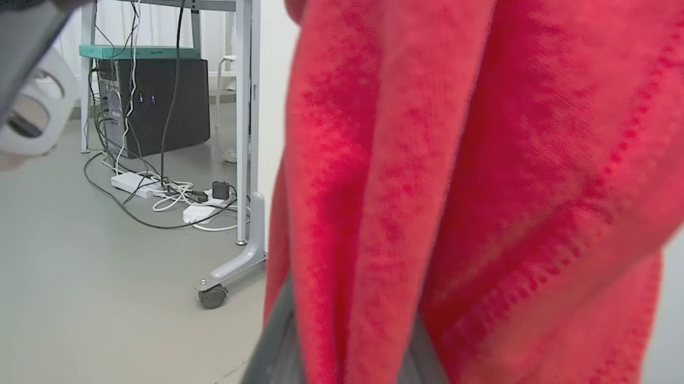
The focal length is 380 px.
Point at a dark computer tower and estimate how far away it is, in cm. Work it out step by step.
Position in the image: (187, 133)
Edge pixels: (102, 109), (208, 100)
Span in the image = √((208 - 102)² + (109 - 100)²) = 106 px
True span ≈ 58.2 cm
Distance from the camera = focal length · true span / span in the image = 380 · 58.2 / 106 = 208.6 cm
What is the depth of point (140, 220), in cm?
130.4
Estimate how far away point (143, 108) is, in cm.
179.7
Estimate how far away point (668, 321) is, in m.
0.557
